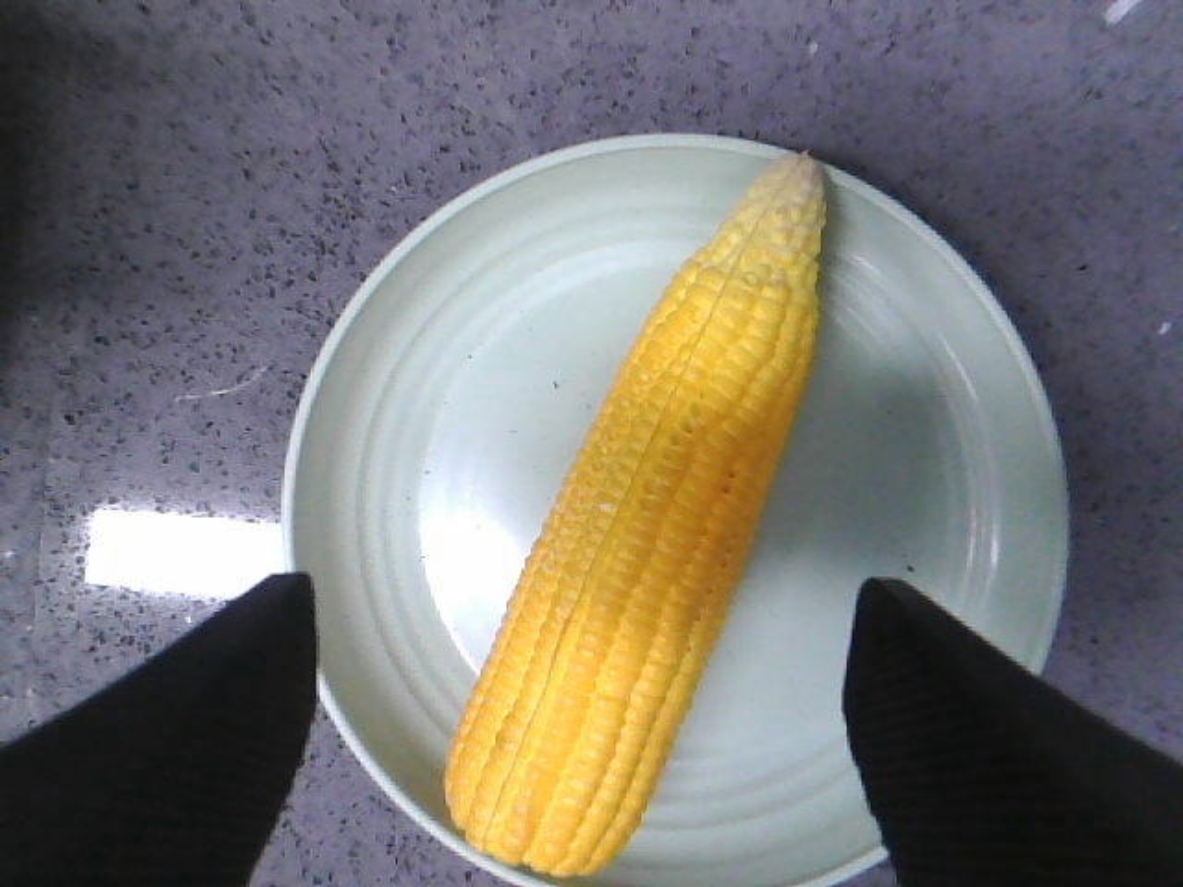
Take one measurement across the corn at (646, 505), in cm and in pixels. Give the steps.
Actual size ≈ 4.8 cm
Endpoints: (569, 473), (750, 548)
Apparent size = sqrt((750 - 569)^2 + (548 - 473)^2) = 196 px
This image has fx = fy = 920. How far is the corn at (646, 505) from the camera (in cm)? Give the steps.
Distance from the camera = focal length * actual size / apparent size = 920 * 4.8 / 196 = 22.5 cm
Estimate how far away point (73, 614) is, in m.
0.270
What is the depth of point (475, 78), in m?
0.262
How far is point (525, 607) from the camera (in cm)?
22.4
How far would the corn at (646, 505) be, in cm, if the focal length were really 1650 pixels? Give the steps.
Distance from the camera = focal length * actual size / apparent size = 1650 * 4.8 / 196 = 40.4 cm
